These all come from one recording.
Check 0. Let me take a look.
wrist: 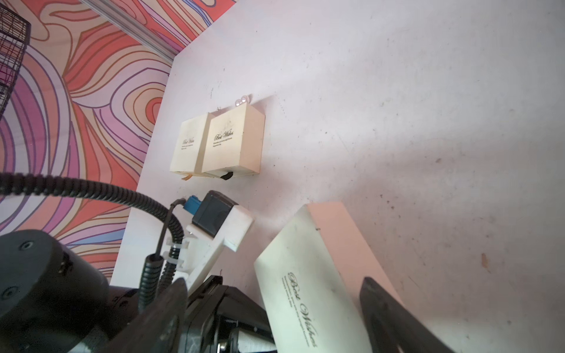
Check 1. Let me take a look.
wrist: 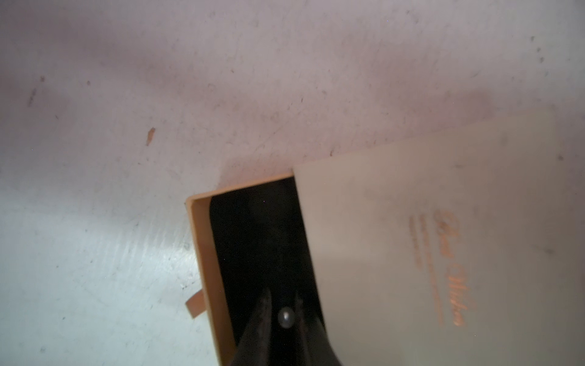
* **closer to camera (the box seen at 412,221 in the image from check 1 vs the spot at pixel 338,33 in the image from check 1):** the box seen at 412,221 in the image from check 1
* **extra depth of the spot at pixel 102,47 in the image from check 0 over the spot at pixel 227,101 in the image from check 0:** 19.7 cm
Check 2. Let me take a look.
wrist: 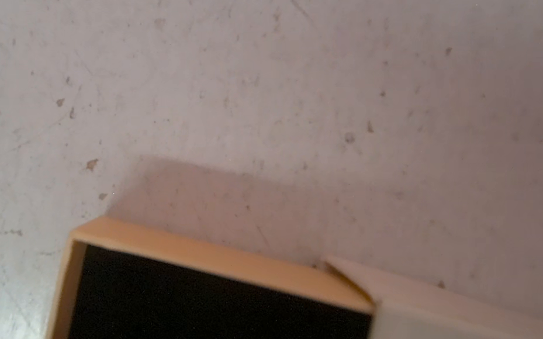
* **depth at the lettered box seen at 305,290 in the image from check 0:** 11.5 cm
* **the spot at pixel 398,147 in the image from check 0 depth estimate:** 16.1 cm
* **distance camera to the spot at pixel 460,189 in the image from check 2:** 13.6 cm
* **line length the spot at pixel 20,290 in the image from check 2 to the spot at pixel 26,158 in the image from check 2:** 4.0 cm
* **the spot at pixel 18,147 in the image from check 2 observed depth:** 10.8 cm
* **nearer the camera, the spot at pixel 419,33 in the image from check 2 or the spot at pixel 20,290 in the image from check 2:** the spot at pixel 20,290 in the image from check 2
